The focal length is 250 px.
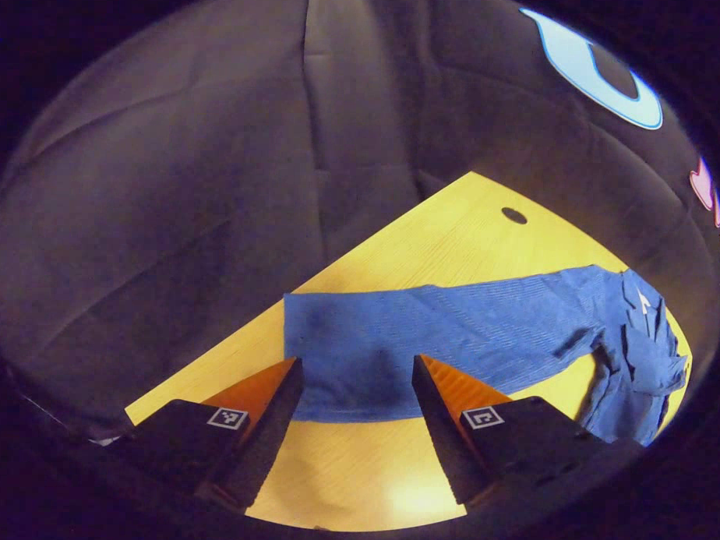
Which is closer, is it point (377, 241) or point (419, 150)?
point (377, 241)

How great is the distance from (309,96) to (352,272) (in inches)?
19.28

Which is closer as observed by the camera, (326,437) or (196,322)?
(326,437)

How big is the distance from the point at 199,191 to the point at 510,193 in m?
0.68

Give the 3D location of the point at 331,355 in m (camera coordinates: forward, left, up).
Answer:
(0.193, 0.023, -0.080)

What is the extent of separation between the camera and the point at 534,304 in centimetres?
24.0

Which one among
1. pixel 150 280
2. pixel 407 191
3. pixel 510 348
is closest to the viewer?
pixel 510 348

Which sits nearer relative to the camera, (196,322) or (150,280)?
(150,280)

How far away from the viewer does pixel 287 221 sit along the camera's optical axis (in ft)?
2.09

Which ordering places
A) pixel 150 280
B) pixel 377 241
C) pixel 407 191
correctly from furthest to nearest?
pixel 407 191
pixel 150 280
pixel 377 241

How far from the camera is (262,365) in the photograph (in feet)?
0.60

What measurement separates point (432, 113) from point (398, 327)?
1.834 ft

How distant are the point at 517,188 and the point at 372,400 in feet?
1.88

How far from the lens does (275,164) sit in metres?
0.51

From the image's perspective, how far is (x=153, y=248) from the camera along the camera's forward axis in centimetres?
39.4

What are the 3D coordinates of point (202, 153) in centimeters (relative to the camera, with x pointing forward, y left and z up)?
(37.0, 30.8, 26.3)

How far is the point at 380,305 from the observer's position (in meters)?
0.23

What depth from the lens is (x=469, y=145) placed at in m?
0.47

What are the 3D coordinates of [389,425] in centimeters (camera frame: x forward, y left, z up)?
(15.2, -2.3, -13.2)

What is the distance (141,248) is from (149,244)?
0.02 m

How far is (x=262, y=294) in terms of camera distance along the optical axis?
0.72 m

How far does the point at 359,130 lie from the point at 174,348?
85.7 centimetres

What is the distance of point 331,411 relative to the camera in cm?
15.7
